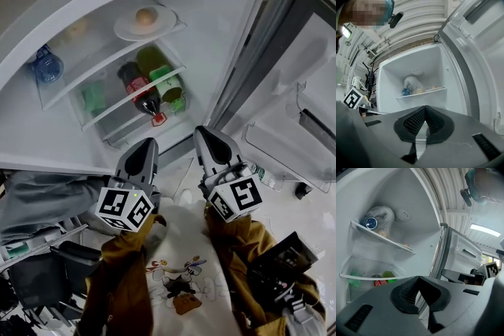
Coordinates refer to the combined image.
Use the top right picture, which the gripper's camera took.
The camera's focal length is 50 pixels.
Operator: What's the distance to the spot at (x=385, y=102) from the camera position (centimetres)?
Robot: It's 29.4 centimetres away.
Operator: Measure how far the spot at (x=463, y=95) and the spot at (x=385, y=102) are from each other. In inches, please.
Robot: Close to 16.6 inches.
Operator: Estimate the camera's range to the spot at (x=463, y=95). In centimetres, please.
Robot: Close to 13.4 centimetres.
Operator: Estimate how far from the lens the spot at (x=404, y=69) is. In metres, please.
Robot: It's roughly 0.401 metres from the lens.
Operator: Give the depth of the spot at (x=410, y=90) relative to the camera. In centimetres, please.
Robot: Looks like 49.4 centimetres.
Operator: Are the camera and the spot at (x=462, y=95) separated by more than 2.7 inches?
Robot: Yes.
